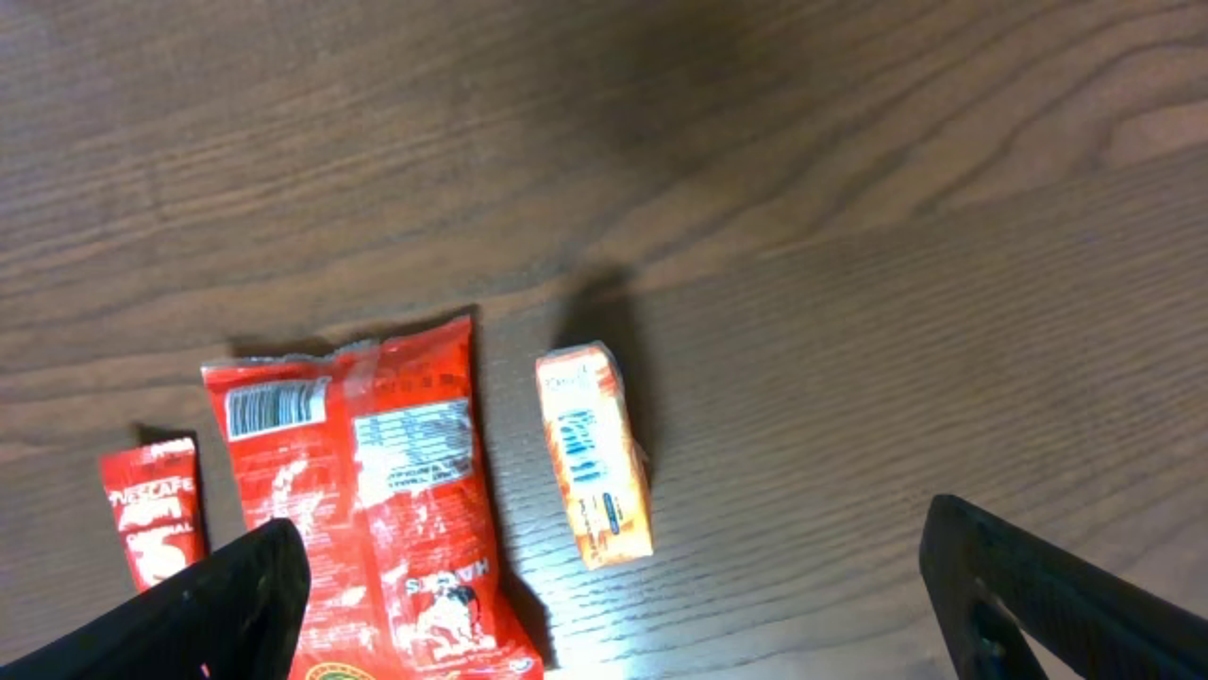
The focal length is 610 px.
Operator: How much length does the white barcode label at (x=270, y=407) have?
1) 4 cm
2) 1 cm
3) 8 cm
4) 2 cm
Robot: 1
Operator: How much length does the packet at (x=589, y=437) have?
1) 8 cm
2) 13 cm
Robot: 1
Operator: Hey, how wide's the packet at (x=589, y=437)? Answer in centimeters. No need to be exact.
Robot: 3 cm.
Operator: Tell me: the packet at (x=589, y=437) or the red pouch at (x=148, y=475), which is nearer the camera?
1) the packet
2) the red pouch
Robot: 1
